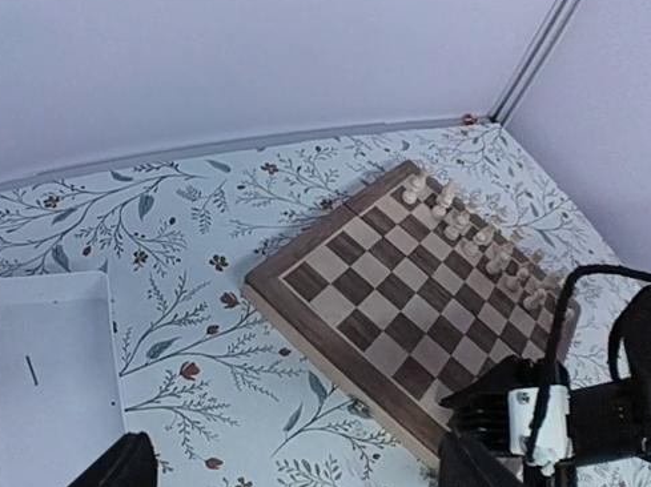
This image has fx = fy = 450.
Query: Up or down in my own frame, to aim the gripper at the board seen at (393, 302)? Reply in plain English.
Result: In gripper coordinates, the vertical direction toward the board seen at (393, 302) is down.
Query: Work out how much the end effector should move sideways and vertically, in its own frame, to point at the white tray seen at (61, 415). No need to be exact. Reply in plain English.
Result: To line the gripper up with the white tray seen at (61, 415) in its own frame, it should move 17 cm left and 15 cm down.
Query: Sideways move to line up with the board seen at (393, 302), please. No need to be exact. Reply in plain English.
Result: For the fingers to line up with the board seen at (393, 302), the hand should shift 9 cm right.
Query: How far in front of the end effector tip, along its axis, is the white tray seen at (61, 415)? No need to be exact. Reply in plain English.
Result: Along where the gripper points, the separation between its tips and the white tray seen at (61, 415) is 13 cm.
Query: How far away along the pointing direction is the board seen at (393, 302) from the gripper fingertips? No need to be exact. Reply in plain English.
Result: The forward distance from the fingertips along the tool axis to the board seen at (393, 302) is 27 cm.
